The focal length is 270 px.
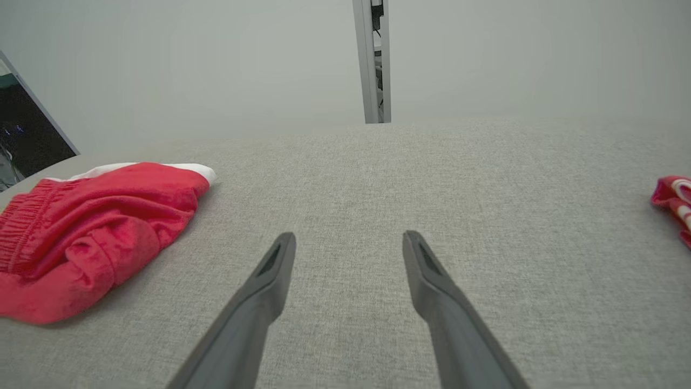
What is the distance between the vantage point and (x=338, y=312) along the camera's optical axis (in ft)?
0.514

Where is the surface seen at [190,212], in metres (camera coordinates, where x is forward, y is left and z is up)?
(0.232, 0.134, 0.002)

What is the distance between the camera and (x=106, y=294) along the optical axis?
0.619 feet

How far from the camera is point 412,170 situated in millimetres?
258

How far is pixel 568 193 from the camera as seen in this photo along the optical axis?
208 millimetres

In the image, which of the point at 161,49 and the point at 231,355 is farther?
the point at 161,49

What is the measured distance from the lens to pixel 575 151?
0.834ft

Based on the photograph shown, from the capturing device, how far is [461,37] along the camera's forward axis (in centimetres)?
53.5

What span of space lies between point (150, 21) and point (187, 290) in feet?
2.409

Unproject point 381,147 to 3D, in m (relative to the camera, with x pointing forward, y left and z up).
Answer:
(0.307, -0.042, 0.078)

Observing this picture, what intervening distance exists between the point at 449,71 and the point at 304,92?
0.336 meters

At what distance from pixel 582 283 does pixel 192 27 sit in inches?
31.79

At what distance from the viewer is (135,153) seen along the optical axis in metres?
0.421

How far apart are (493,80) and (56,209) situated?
71.5 centimetres

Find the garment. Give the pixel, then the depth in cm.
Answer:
(87,232), 17.6 cm

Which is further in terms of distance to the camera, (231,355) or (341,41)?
(341,41)

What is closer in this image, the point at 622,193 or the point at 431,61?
the point at 622,193

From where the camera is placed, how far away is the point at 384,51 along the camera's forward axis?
58.3 centimetres
